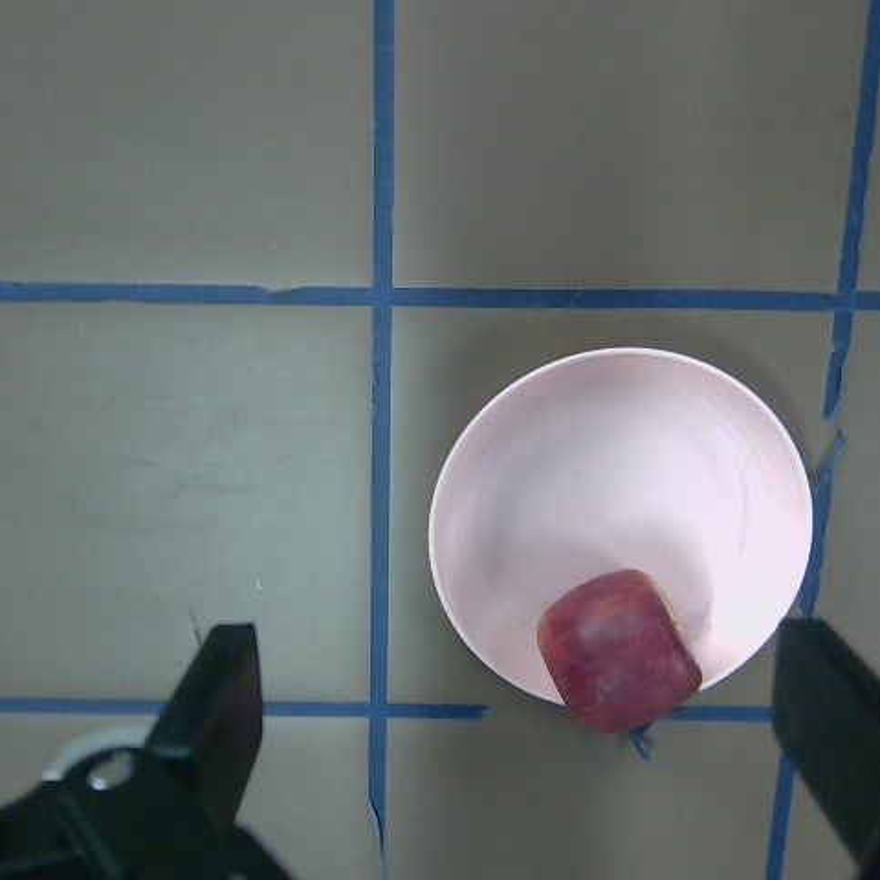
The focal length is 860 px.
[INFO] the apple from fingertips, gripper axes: 0.061 m to the right; 0.115 m down; 0.236 m forward
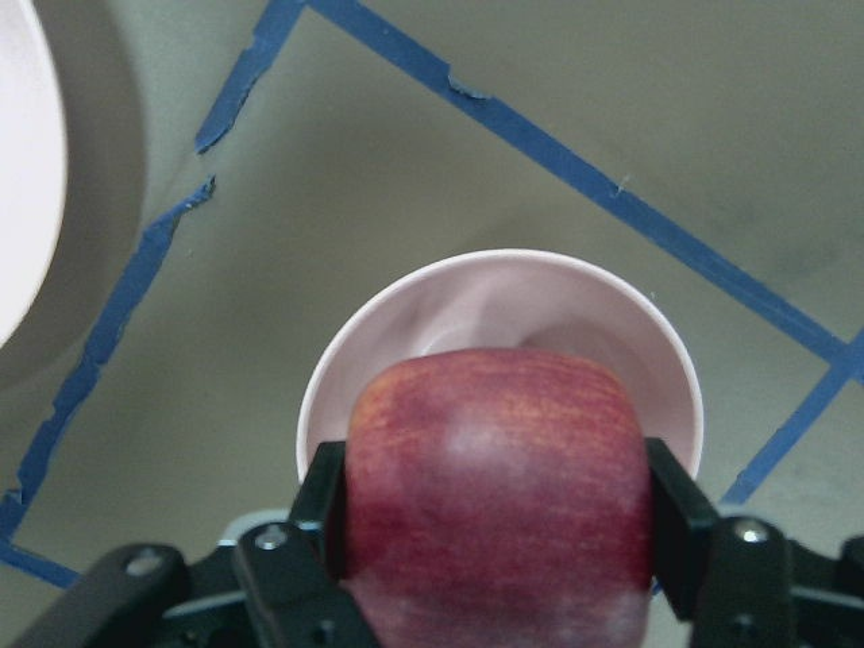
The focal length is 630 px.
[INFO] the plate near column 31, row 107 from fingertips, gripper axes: 0.136 m to the left; 0.095 m up; 0.046 m forward
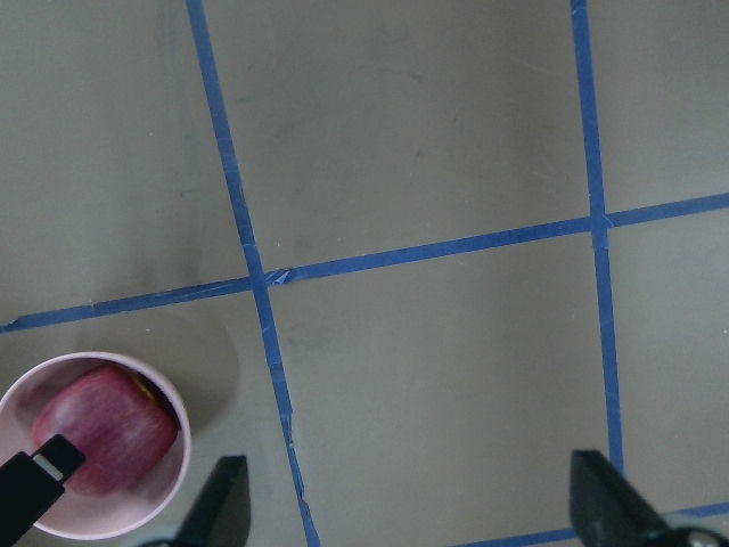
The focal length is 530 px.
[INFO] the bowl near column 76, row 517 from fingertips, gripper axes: 0.207 m to the left; 0.123 m down; 0.176 m forward
